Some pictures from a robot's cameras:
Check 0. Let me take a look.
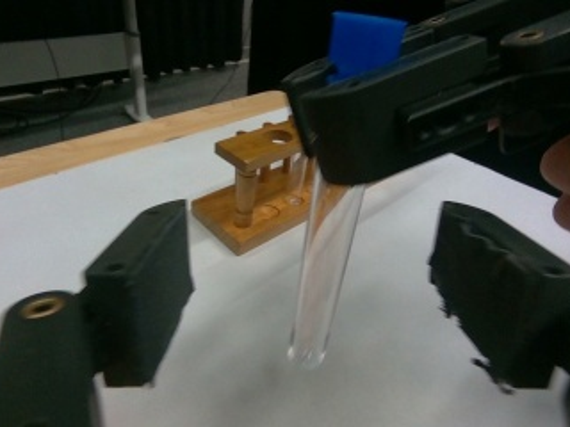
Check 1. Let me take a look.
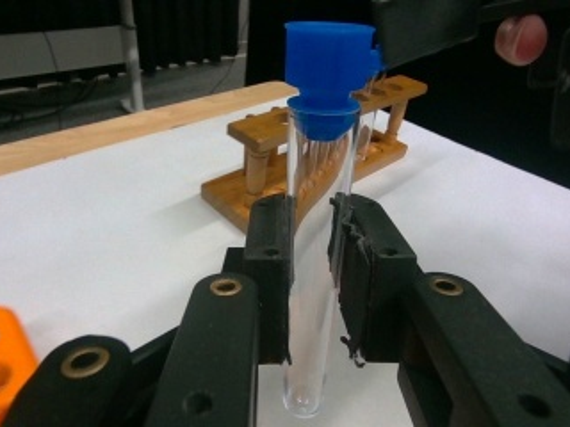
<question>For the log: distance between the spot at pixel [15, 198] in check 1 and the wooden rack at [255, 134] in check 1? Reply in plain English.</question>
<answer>distance from the spot at pixel [15, 198] in check 1 to the wooden rack at [255, 134] in check 1 is roughly 21.4 cm</answer>
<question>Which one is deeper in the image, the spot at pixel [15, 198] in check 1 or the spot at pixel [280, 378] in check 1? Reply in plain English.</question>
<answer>Comparing how far the spot at pixel [280, 378] in check 1 and the spot at pixel [15, 198] in check 1 are from the camera, the farther is the spot at pixel [15, 198] in check 1.</answer>
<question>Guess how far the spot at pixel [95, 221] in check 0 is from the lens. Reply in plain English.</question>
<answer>The estimated depth of the spot at pixel [95, 221] in check 0 from the camera is 32.0 cm.</answer>
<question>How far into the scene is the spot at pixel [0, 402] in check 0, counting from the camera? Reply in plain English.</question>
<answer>The distance from the camera to the spot at pixel [0, 402] in check 0 is 4.7 cm.</answer>
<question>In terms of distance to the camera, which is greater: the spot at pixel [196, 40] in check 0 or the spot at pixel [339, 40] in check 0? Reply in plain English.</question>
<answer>Given the spot at pixel [196, 40] in check 0 and the spot at pixel [339, 40] in check 0, the farther one from the lens is the spot at pixel [196, 40] in check 0.</answer>
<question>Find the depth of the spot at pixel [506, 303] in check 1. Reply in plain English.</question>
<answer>Measured from the camera, the spot at pixel [506, 303] in check 1 is 29.2 cm away.</answer>
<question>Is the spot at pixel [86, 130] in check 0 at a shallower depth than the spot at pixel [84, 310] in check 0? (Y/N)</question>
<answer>N</answer>
